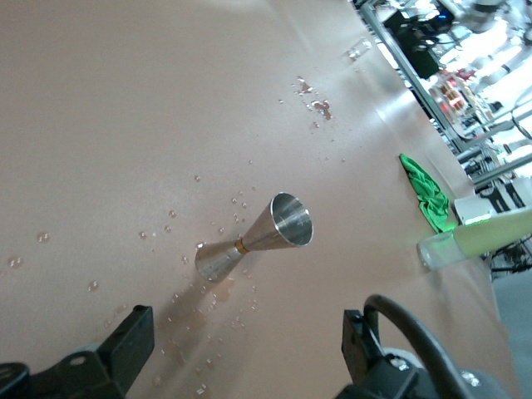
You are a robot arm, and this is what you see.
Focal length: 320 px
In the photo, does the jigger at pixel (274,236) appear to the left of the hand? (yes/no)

no

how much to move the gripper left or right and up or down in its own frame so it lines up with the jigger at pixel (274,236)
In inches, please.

right 0.6 in, up 1.1 in

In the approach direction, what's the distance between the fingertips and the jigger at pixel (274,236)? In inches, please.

~3.6 in

